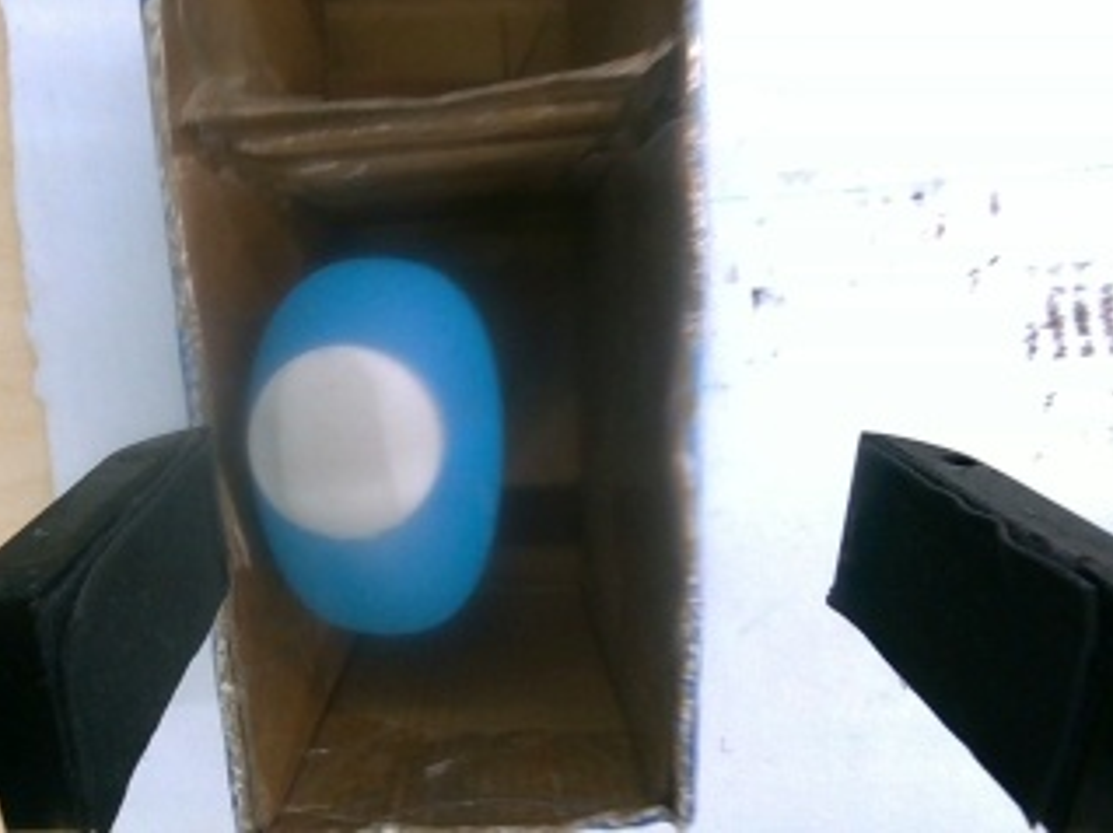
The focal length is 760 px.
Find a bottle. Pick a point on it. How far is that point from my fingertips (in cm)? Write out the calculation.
Where the fingertips would meet: pixel (520, 464), depth ≈ 11.4 cm
Bottle: pixel (372, 453), depth ≈ 12.4 cm
Forward = object depth - fingertip depth = 12.4 - 11.4 = 1.0 cm
Right of the fingertips ≈ -2.3 cm
Down from the fingertips ≈ -0.1 cm
Distance = √(forward² + right² + down²) = √(1.0² + (-2.3)² + (-0.1)²) = 2.5 cm
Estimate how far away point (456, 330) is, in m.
0.147
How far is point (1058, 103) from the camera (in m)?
0.306
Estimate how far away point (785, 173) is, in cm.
30.9
